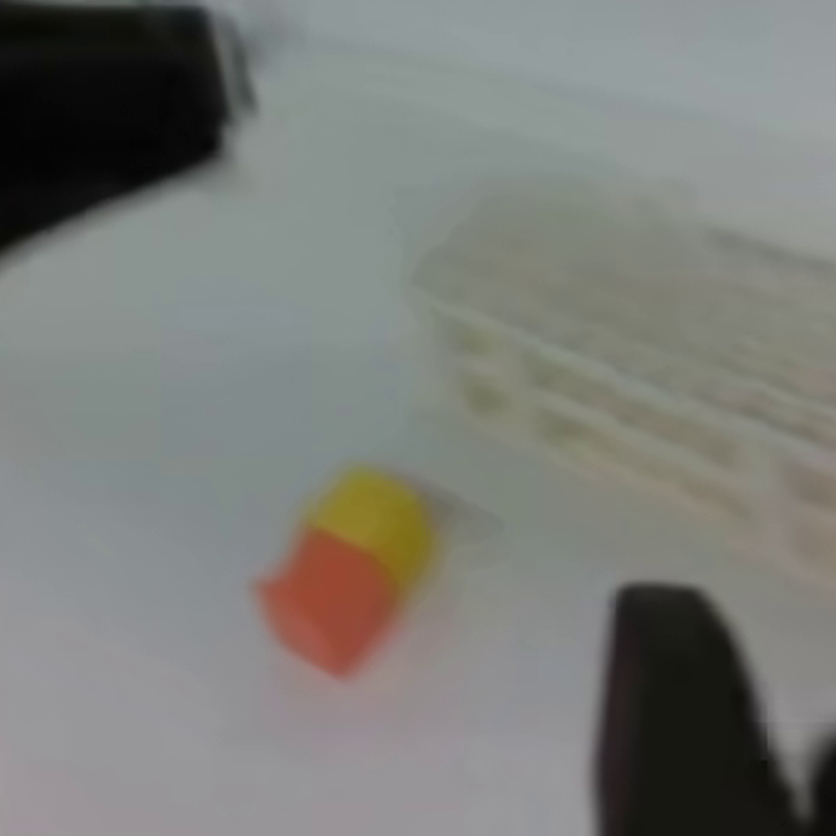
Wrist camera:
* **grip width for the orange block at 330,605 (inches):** 2
